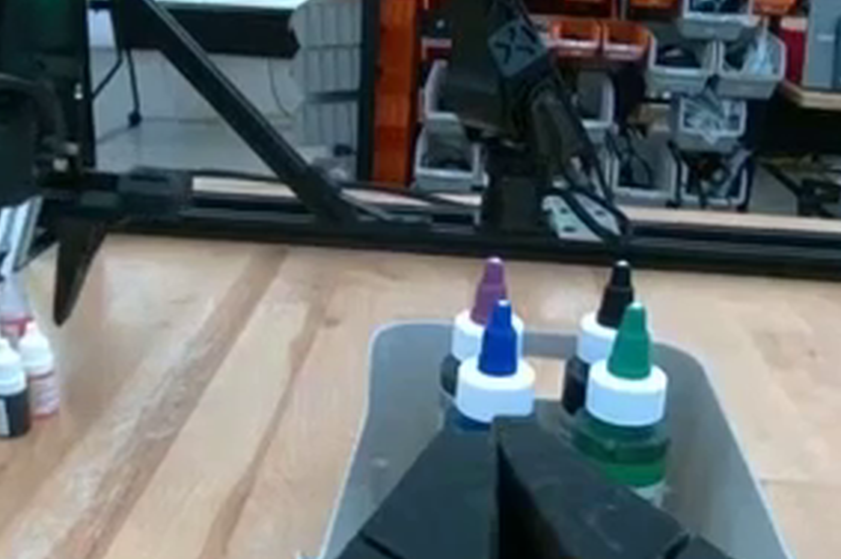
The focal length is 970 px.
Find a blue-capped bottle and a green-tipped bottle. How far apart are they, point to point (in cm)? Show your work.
Blue-capped bottle: at (494, 391), depth ≈ 33.0 cm
Green-tipped bottle: at (619, 432), depth ≈ 33.6 cm
Gap in the image plane ≈ 4.6 cm
Depth gap = 33.6 − 33.0 = 0.6 cm
Distance = √(gap in the image plane² + depth gap²) = √(4.6² + 0.6²) = 4.6 cm
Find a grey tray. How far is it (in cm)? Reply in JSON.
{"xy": [711, 501], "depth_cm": 33.7}
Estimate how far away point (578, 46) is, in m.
2.232
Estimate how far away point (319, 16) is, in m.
2.696
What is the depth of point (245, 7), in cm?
339.0
